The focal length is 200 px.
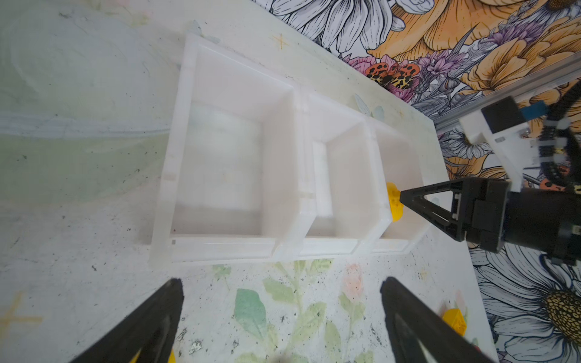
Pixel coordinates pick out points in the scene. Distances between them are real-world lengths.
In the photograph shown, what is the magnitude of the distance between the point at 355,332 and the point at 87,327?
28.9 cm

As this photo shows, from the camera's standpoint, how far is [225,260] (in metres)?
0.18

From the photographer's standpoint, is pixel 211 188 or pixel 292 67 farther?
pixel 292 67

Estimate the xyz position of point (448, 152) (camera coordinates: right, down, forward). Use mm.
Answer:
(558, -71, 687)

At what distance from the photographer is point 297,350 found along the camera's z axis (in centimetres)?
22.8

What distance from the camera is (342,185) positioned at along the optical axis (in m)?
0.31

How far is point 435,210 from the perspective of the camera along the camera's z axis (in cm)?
28.2

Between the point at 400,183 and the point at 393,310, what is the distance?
311 mm

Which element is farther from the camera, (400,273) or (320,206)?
(400,273)

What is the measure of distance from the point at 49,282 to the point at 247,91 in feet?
0.73

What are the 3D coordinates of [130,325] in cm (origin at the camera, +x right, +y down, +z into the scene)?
(-5.0, 4.6, 6.7)

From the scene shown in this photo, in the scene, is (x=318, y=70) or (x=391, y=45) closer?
(x=318, y=70)

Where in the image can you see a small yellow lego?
[393, 203]

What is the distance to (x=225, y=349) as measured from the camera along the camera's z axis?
193 mm

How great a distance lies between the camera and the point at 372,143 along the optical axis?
0.28 meters

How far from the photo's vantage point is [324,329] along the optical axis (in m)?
0.25

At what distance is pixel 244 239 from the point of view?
0.615 ft

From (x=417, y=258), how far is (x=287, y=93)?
15.41 inches
